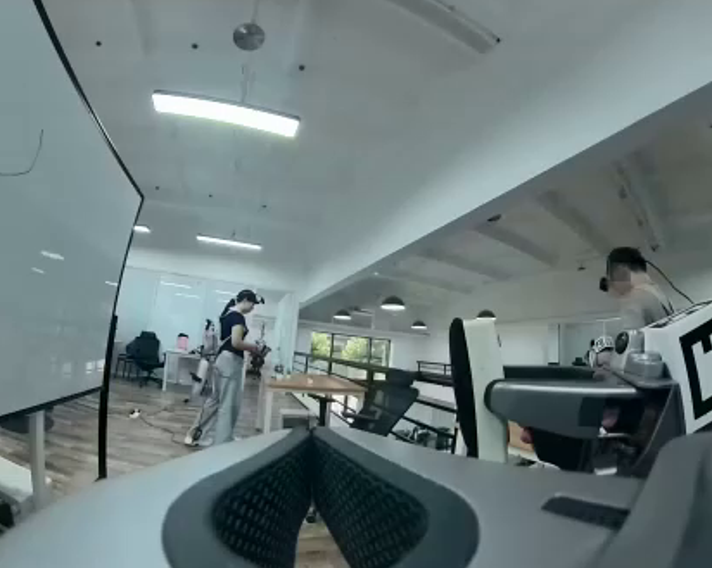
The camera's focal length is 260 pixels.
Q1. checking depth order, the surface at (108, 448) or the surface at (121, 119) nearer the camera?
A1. The surface at (108, 448) is in front.

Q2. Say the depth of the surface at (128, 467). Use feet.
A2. The camera is 4.1 feet from the surface at (128, 467).

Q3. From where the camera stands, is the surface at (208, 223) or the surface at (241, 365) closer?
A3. The surface at (241, 365) is closest.

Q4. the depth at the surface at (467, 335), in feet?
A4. Close to 0.6 feet.

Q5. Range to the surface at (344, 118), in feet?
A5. 9.0 feet from the camera.

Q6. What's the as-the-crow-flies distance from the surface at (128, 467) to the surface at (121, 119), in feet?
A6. Around 13.1 feet.

